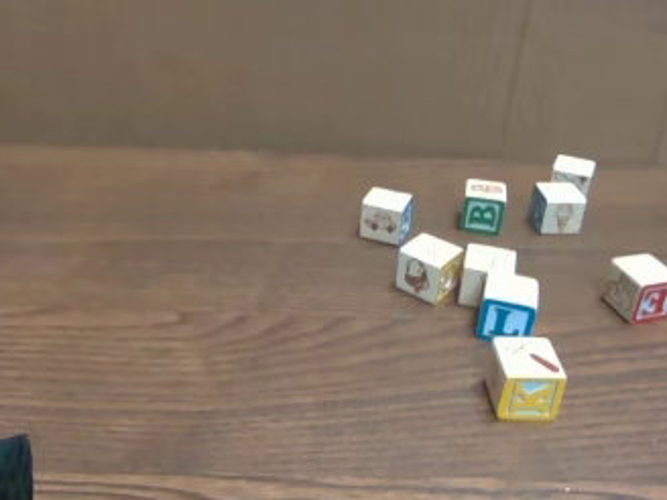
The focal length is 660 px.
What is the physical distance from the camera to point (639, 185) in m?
0.592

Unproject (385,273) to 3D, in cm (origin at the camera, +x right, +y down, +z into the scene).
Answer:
(3.5, 1.6, 44.9)

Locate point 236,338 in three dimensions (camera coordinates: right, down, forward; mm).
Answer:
(-56, 51, 384)

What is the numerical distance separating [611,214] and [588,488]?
294mm

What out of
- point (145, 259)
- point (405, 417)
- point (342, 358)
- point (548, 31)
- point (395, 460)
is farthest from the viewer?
point (548, 31)

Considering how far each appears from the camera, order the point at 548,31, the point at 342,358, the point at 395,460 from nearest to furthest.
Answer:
the point at 395,460 < the point at 342,358 < the point at 548,31

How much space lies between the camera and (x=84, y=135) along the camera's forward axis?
2.100 feet

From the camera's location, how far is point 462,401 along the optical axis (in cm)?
34.8

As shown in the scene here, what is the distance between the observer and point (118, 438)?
315 millimetres

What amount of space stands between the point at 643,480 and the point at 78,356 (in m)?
0.294

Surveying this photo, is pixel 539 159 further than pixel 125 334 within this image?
Yes

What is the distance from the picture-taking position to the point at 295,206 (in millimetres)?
530

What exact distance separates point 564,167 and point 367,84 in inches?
7.45

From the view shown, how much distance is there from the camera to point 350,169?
59.3cm

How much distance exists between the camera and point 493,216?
49.3 cm

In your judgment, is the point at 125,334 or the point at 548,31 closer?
the point at 125,334

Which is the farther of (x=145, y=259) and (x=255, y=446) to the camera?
(x=145, y=259)

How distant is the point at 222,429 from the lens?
32.3 centimetres

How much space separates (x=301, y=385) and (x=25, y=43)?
1.457ft

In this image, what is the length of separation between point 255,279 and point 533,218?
0.741 ft

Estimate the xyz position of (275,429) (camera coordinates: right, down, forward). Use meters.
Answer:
(-0.029, 0.088, 0.325)

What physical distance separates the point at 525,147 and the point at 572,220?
0.490ft

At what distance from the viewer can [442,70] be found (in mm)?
593
